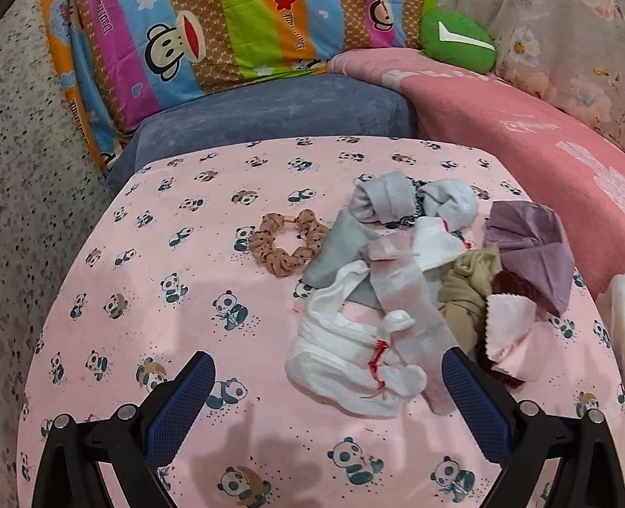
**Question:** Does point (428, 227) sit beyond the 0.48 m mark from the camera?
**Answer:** no

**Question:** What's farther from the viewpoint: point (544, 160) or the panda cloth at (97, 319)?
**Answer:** Point (544, 160), by depth.

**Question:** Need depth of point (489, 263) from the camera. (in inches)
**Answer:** Somewhere near 7.3 in.

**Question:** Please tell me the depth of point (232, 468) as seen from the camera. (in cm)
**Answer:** 13.9 cm from the camera.

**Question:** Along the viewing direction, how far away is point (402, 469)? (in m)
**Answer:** Maybe 0.131 m.

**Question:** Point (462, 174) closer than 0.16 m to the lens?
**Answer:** no

